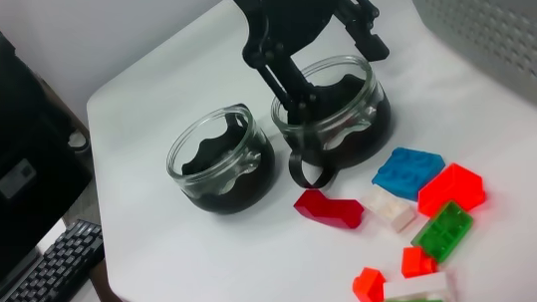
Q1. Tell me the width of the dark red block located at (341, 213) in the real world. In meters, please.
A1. Probably around 0.016 m.

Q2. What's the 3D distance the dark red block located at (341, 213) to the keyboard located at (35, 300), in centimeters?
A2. 60.0 cm or so.

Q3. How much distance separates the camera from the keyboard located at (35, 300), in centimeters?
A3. About 84.0 cm.

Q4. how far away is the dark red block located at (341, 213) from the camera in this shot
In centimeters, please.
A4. Estimated at 37.9 cm.

